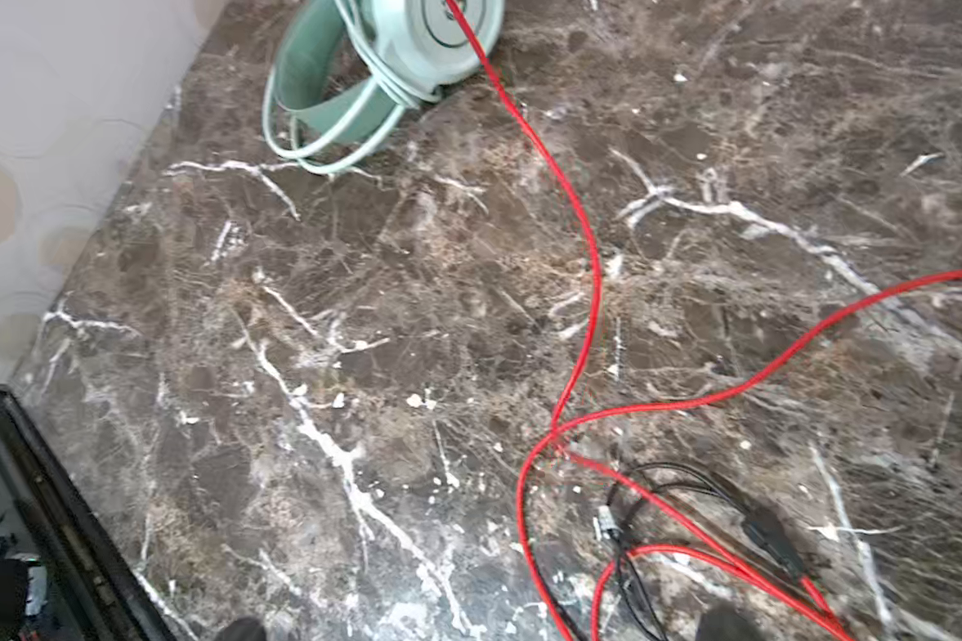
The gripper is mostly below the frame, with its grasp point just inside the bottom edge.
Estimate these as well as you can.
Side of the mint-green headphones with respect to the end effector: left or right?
left
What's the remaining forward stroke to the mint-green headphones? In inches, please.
13.9
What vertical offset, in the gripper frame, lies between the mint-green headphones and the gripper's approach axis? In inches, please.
up by 4.0
